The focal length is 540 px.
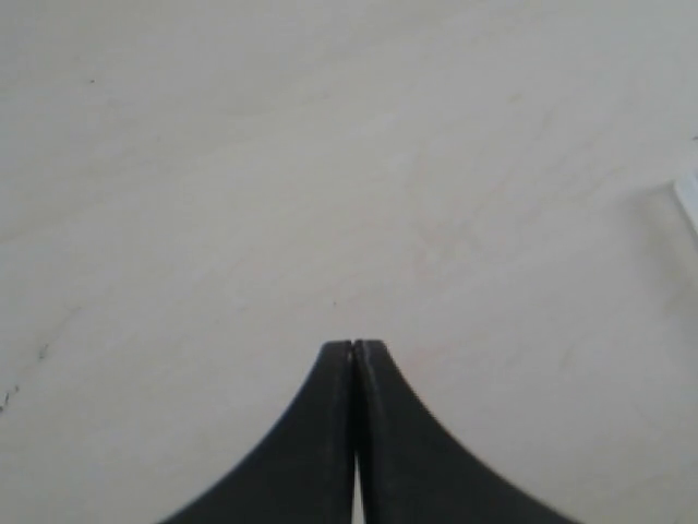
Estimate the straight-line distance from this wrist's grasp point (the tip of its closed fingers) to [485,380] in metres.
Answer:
0.114

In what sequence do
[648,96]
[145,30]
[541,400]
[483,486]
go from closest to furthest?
[483,486]
[541,400]
[648,96]
[145,30]

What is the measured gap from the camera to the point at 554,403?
0.213m

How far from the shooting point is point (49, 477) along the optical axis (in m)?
0.226

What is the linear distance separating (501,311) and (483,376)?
0.089ft

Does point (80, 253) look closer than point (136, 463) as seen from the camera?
No

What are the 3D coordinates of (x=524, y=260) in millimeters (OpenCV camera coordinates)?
(74, 10, 226)

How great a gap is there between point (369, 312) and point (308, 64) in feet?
0.393

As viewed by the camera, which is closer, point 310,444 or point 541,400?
point 310,444

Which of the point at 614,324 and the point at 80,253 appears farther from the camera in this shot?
the point at 80,253

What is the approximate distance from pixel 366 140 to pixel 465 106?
47 mm

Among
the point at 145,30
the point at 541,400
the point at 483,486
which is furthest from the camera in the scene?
the point at 145,30

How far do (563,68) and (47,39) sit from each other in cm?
24.9

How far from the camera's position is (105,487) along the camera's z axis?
223 mm

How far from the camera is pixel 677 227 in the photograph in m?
0.223

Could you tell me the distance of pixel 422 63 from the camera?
9.80 inches

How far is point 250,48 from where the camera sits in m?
0.259

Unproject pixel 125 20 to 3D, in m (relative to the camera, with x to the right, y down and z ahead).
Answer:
(-0.110, -0.108, 0.269)

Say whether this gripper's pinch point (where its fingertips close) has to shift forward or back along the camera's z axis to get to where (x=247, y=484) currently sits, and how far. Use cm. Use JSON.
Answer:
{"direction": "back", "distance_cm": 5.3}

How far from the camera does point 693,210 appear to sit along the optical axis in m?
0.223

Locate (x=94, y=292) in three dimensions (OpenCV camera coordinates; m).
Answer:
(-0.112, 0.024, 0.241)

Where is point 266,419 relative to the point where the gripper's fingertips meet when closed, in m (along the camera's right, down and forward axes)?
(-0.035, 0.043, 0.102)

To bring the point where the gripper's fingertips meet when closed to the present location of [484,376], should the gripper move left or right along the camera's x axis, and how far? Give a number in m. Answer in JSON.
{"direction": "right", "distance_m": 0.054}

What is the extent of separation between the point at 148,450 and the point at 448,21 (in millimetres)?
231

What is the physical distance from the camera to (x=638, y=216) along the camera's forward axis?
22.5 cm

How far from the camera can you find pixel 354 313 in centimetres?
22.8

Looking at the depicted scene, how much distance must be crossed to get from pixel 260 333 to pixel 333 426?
0.501ft
